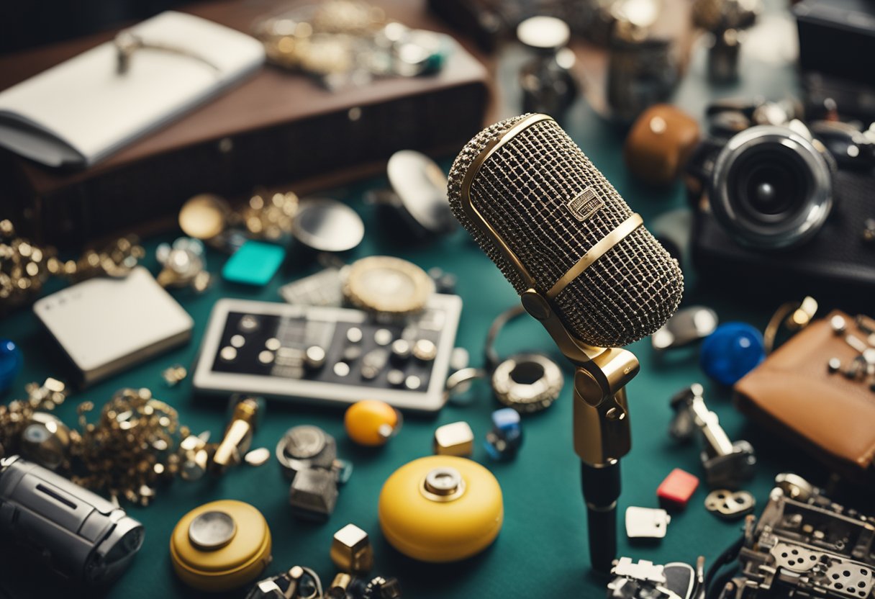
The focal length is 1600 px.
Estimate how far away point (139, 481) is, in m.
0.903
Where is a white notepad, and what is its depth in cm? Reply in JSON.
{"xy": [114, 322], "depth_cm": 97.4}
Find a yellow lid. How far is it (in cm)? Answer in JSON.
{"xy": [441, 509], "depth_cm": 85.0}
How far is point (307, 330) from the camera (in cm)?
97.2
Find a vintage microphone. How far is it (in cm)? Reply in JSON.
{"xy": [570, 279], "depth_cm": 73.2}
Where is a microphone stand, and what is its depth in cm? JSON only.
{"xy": [596, 423], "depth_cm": 79.1}
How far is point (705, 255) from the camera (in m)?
1.001
